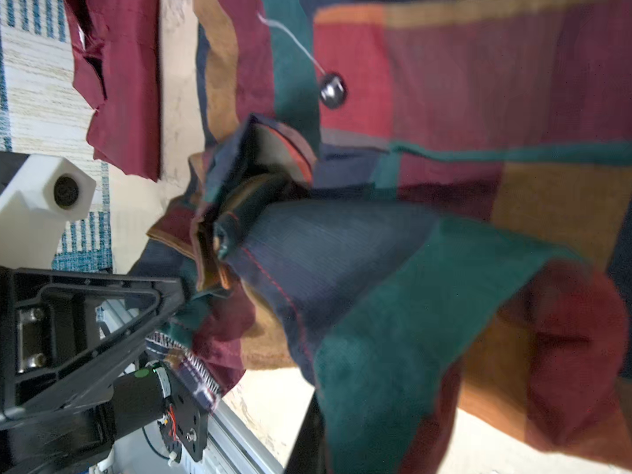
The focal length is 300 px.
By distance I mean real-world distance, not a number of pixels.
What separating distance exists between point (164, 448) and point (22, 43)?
58.3cm

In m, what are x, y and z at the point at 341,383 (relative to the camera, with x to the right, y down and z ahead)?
(0.007, 0.036, 0.078)

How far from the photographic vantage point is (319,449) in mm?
68

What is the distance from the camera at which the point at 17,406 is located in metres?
0.134

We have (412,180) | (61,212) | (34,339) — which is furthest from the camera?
(61,212)

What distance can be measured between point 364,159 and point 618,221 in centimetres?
8.5

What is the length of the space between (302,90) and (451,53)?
0.073 m

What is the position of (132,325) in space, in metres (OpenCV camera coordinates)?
(-0.094, 0.043, 0.160)

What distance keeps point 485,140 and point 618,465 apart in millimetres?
97

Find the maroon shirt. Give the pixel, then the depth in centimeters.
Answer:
(117, 65), 33.5 centimeters

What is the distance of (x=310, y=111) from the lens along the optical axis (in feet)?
0.485

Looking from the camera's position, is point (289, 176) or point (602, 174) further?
point (289, 176)

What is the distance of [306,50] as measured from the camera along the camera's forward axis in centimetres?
13.9

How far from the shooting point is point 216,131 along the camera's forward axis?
209mm

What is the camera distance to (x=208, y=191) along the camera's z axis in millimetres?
160

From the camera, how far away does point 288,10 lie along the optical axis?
0.143 meters

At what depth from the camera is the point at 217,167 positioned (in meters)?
0.163

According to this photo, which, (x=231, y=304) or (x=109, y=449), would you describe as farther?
(x=109, y=449)
